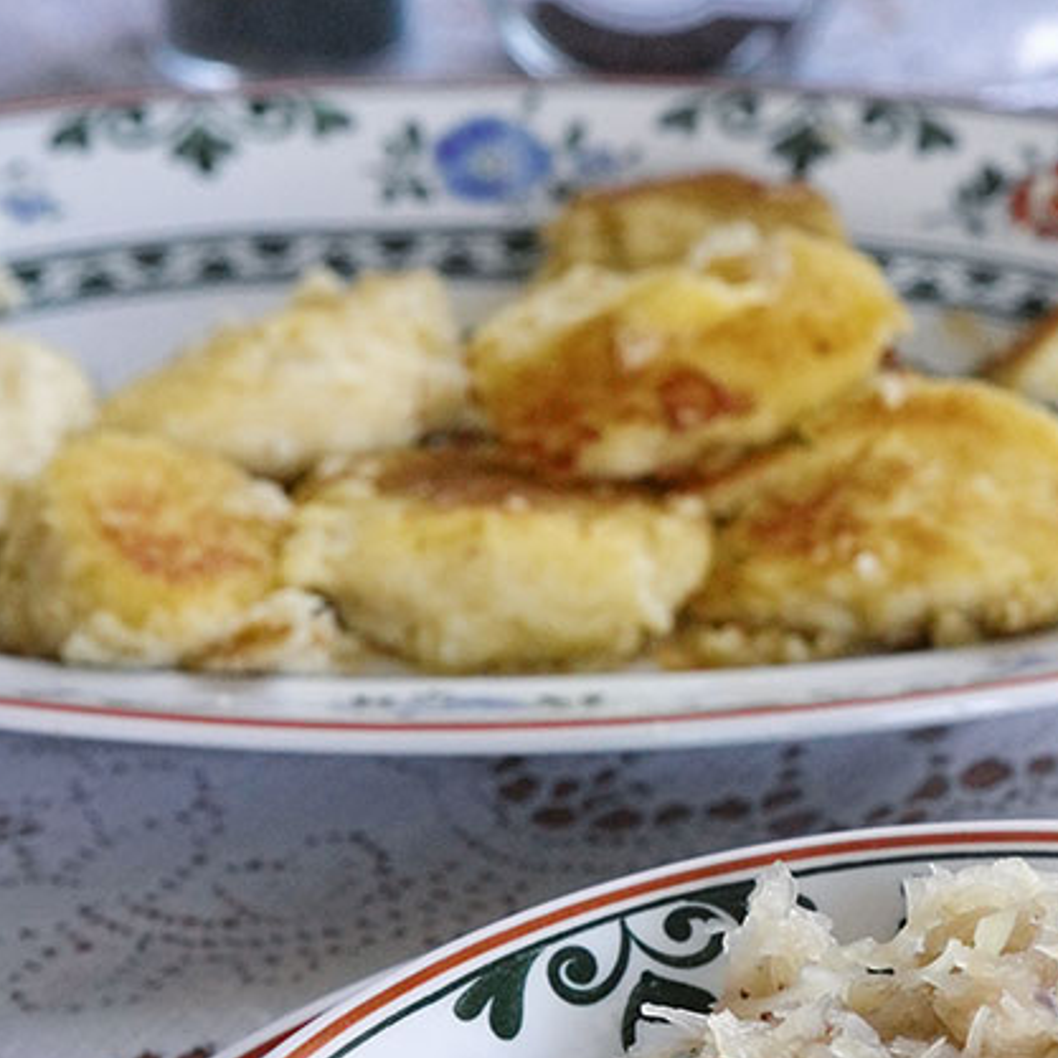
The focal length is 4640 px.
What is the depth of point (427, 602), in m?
0.681
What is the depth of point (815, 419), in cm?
72.2
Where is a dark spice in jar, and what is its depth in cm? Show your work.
Position in the image: (663, 44)
Edges: (536, 34), (785, 44)
Size in the image = sqrt((785 - 536)^2 + (44 - 34)^2) = 249 px
Real size ≈ 4.8 cm
Depth = focal length * real size / size in the image = 4640 * 4.8 / 249 = 89.4 cm
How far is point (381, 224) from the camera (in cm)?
80.8
